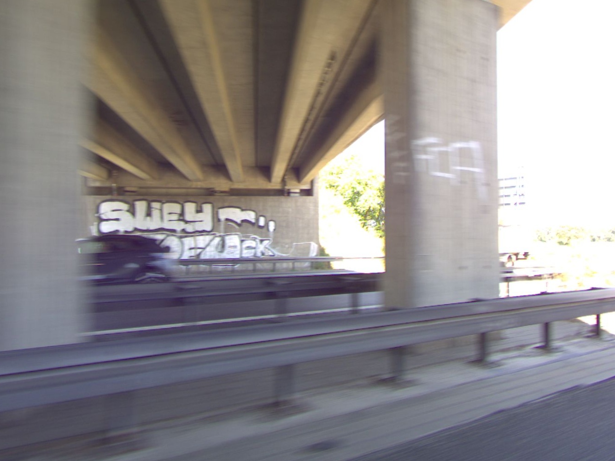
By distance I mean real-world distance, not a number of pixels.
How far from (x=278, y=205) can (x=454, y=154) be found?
79.2ft

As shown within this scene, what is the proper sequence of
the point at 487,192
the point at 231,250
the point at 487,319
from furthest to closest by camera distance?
the point at 231,250 → the point at 487,192 → the point at 487,319

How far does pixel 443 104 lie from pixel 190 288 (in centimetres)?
390

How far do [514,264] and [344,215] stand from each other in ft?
103

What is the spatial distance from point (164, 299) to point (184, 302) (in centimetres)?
40

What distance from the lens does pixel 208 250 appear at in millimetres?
13453

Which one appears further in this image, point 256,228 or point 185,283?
point 256,228

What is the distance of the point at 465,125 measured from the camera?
20.3 ft

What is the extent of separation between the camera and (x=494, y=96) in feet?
21.6

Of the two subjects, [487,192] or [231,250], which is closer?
[487,192]

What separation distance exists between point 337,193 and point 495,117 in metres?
39.5

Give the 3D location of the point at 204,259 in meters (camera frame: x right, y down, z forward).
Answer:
(-3.07, 0.85, 13.33)

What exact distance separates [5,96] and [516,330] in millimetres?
6694

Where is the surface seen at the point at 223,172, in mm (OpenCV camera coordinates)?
(-5263, -3498, 27820)

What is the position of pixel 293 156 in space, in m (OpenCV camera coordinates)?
(-0.89, -4.36, 27.74)

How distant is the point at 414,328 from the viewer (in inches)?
164

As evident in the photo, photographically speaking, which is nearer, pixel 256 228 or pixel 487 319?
pixel 487 319

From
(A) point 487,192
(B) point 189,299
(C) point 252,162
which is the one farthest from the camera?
(C) point 252,162

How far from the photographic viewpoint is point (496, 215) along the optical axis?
6.52m

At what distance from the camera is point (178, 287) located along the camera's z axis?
225 inches

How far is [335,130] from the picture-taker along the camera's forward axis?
18383mm

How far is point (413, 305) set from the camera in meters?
4.91

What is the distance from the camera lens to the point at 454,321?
14.8ft
